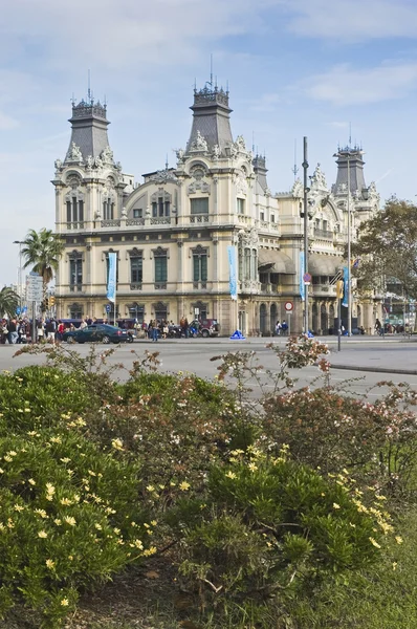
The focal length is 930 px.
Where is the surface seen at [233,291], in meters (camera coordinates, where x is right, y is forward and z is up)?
(2.01, 75.75, 1.84)

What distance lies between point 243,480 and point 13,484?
145cm

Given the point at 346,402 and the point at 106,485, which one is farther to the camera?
the point at 346,402

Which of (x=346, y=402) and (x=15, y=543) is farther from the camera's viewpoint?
(x=346, y=402)

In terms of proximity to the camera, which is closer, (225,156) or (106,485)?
(106,485)

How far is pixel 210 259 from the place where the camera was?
258 feet

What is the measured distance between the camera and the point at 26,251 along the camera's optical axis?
2800 inches

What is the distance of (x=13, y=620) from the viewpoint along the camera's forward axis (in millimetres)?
5332

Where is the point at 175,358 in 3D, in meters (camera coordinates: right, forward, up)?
(-1.30, 36.56, -1.71)

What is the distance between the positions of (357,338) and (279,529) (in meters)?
67.9

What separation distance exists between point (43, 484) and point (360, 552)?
199 centimetres

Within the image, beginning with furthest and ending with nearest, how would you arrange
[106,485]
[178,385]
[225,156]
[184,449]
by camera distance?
1. [225,156]
2. [178,385]
3. [184,449]
4. [106,485]

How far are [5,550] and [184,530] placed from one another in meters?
1.11

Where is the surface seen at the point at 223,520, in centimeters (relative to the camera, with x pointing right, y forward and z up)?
(9, 555, -123)

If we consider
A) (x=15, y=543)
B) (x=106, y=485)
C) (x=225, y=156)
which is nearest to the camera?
(x=15, y=543)

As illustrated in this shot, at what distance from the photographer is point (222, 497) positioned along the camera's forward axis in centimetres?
573

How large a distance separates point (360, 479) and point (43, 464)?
280cm

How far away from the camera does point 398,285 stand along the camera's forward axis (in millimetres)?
71750

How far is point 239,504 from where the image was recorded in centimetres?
566

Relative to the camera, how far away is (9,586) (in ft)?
16.6

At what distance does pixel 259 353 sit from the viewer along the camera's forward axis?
40.6 metres

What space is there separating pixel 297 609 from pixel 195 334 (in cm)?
6915

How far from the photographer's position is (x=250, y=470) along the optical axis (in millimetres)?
5918
